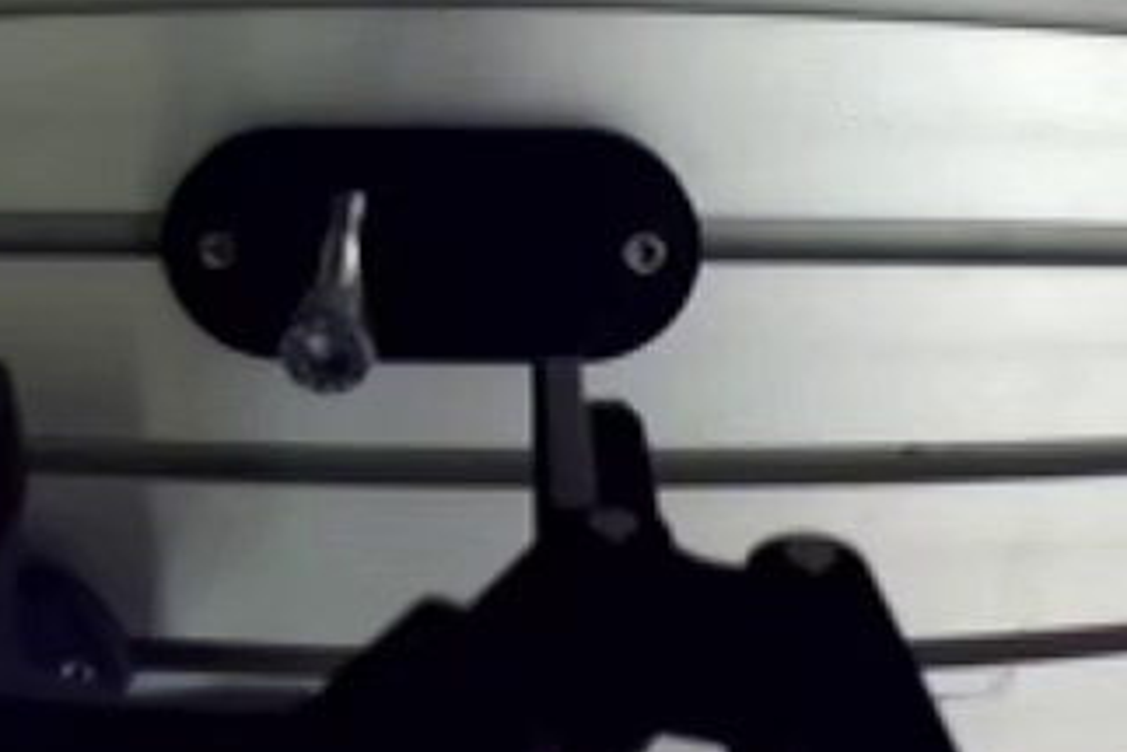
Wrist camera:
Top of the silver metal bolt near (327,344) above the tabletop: 6 centimeters
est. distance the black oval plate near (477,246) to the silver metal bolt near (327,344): 5 centimeters
